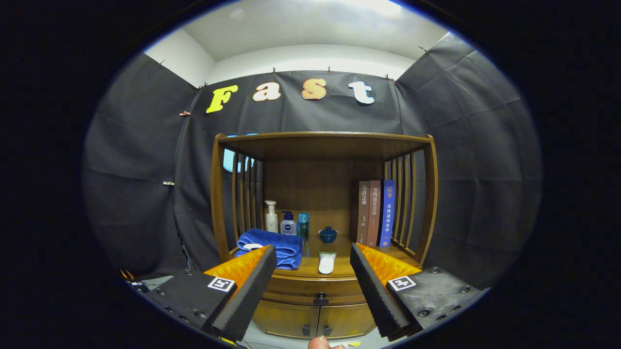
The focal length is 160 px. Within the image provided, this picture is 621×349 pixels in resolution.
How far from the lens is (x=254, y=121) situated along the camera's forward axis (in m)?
1.054

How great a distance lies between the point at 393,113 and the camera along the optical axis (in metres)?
1.048

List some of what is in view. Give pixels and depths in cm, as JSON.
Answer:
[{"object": "wooden cabinet", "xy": [322, 232], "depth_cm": 56.2}, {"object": "countertop", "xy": [340, 269], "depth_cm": 35.4}]

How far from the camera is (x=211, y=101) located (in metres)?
1.047

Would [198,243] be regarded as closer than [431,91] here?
No

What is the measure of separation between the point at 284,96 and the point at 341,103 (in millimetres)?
456

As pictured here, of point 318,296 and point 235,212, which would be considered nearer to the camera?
point 318,296

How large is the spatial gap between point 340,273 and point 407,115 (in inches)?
51.35

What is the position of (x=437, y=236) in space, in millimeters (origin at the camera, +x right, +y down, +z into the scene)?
(763, 395, 696)

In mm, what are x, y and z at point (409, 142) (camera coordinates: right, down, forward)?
(237, -111, 334)

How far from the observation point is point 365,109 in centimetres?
105.8

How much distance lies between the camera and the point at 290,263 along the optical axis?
1.145ft

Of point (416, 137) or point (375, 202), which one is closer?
point (416, 137)

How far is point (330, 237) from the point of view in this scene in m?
0.546

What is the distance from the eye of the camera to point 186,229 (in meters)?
0.911

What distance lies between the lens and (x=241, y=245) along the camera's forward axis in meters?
0.360

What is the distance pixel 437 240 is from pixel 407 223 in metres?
0.580

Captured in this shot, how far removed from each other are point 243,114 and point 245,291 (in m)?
1.302
